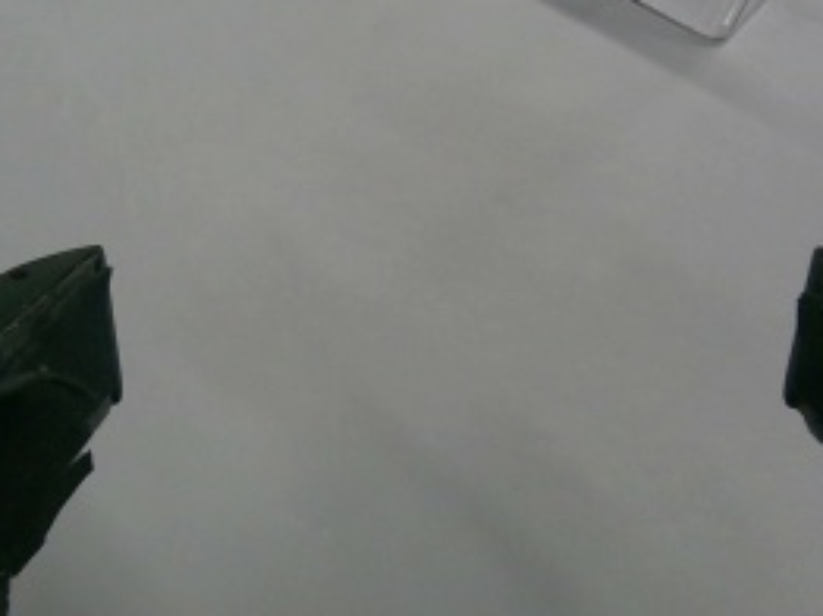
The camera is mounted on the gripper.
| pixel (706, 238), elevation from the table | 0 cm. |
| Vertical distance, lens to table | 18 cm. |
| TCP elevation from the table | 8 cm. |
